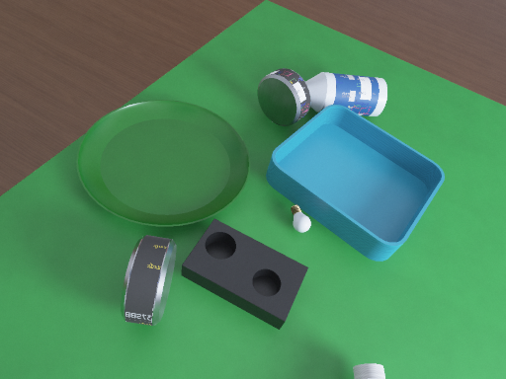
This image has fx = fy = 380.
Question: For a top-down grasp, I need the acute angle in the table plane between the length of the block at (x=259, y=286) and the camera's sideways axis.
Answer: around 26 deg

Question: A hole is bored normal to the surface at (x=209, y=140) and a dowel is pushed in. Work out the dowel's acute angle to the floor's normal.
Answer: around 0 deg

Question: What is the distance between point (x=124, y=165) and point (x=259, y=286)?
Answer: around 24.4 centimetres

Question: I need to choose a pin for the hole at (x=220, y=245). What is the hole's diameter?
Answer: around 3.6 centimetres

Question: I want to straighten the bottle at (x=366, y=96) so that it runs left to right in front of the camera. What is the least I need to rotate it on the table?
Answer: around 5 deg

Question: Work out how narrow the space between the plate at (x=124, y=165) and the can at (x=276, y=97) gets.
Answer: around 7.1 centimetres

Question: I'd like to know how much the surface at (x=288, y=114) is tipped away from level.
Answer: around 90 deg

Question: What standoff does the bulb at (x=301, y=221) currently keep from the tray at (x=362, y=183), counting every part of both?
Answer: around 0.9 centimetres

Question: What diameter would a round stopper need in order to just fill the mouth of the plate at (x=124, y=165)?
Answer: around 22.4 centimetres

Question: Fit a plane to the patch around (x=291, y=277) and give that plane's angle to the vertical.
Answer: around 90 deg

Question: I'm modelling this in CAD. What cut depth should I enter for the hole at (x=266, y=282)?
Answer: around 1.9 centimetres

